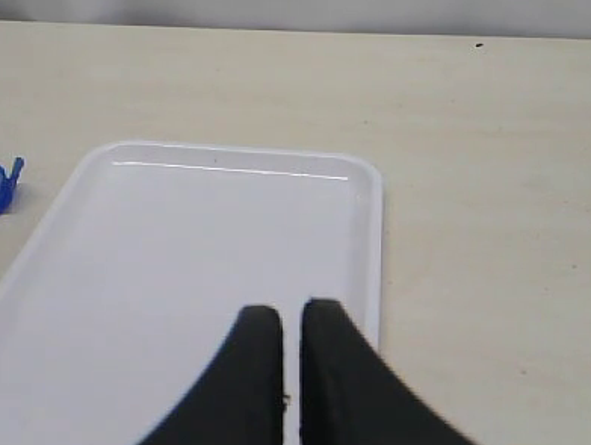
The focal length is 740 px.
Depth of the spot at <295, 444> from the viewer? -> 34.5 cm
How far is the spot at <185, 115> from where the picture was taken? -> 57.2 cm
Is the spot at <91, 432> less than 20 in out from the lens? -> yes
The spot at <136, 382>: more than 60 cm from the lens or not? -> no
